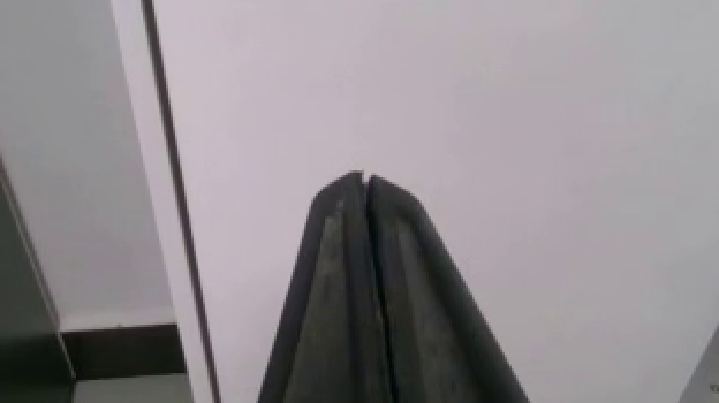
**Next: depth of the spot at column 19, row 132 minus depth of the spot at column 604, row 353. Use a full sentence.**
The difference in camera distance, the spot at column 19, row 132 minus the spot at column 604, row 353, is 18 cm.

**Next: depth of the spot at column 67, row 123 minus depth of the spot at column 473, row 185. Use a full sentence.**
The difference in camera distance, the spot at column 67, row 123 minus the spot at column 473, row 185, is 25 cm.

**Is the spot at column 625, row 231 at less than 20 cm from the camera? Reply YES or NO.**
NO

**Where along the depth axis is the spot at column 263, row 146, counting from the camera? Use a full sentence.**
The spot at column 263, row 146 has a depth from the camera of 25 cm.

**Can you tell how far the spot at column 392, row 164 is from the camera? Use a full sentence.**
The camera sees the spot at column 392, row 164 at a depth of 26 cm.

